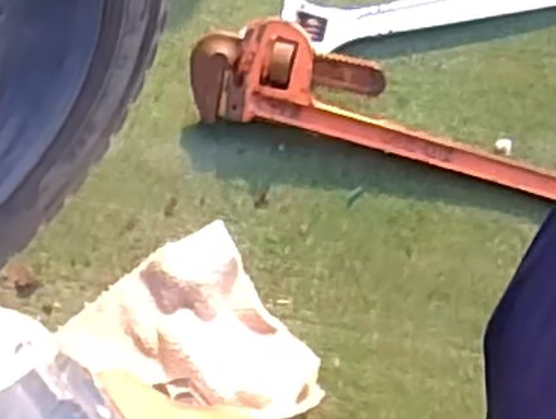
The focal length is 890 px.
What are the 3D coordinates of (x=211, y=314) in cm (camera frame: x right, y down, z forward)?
(-5.0, 7.9, 67.8)

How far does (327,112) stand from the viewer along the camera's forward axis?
0.680m

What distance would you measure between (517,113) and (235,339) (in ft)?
0.936

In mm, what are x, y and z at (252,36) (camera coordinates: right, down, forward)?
(-20, -131, 673)

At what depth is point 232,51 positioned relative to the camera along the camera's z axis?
2.218 ft

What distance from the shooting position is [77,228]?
70.9cm

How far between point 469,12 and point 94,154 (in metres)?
0.335

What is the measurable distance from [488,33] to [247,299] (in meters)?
0.290

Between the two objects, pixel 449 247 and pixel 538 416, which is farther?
pixel 449 247

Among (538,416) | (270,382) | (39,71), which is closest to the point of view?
(538,416)

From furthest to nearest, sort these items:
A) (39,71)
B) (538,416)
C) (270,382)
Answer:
(270,382), (39,71), (538,416)

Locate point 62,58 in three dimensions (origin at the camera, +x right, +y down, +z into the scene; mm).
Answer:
(-123, -87, 511)

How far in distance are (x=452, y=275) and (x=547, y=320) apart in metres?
0.286

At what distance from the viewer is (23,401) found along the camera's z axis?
0.278 metres

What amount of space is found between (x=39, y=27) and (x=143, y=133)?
22.0cm

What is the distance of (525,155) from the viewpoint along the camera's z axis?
69.4 centimetres

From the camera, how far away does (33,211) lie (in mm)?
554

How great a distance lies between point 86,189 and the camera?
2.338 ft

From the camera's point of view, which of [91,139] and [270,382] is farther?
[270,382]

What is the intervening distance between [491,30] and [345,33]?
0.121 metres

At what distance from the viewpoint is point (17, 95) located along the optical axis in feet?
1.704

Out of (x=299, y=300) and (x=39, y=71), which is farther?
(x=299, y=300)

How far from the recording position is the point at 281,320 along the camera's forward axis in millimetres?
690
